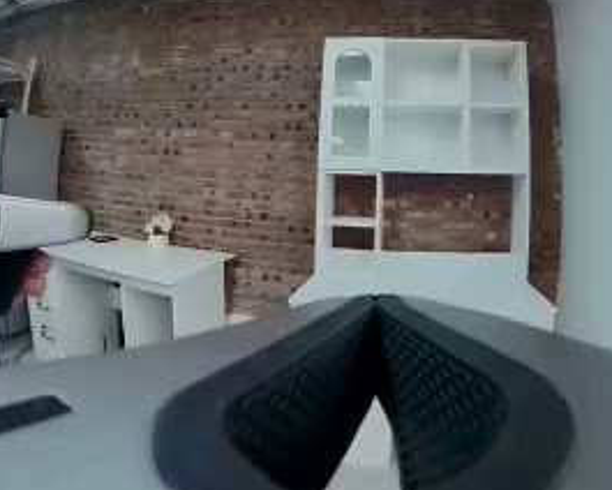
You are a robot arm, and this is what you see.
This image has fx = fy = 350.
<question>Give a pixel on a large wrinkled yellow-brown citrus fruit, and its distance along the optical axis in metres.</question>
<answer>No large wrinkled yellow-brown citrus fruit in view, so I can't say.</answer>
<question>Less than 0.9 meters from the camera: is that where the white desk seen at (426, 273) is? (yes/no)</question>
<answer>No.</answer>
<question>Is the gap between the camera and the surface at (372, 61) smaller than 0.9 meters? (yes/no)</question>
<answer>No.</answer>
<question>Where in the image do you see a brick wall, and how far from the camera (in metres)?</question>
<answer>(220, 121), 2.0 meters</answer>
